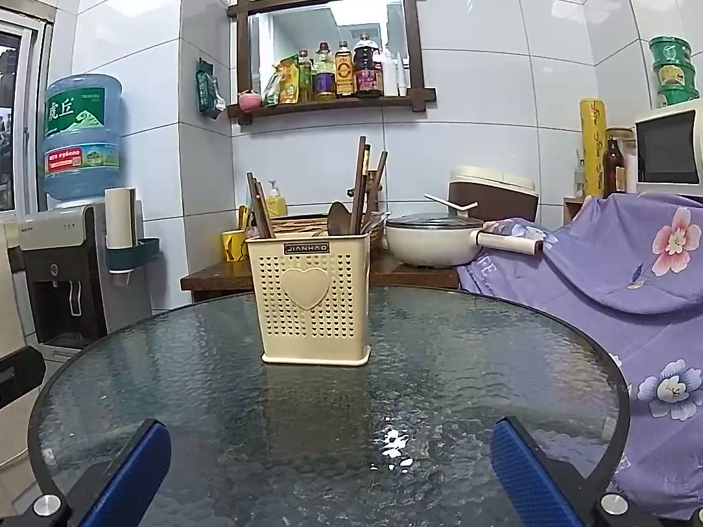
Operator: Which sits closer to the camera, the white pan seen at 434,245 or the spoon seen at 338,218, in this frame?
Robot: spoon
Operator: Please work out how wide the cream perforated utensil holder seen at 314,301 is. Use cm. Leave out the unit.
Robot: 13.3
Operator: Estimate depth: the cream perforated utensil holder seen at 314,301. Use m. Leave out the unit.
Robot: 0.466
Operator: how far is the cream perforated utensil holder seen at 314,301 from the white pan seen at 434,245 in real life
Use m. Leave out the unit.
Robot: 0.630
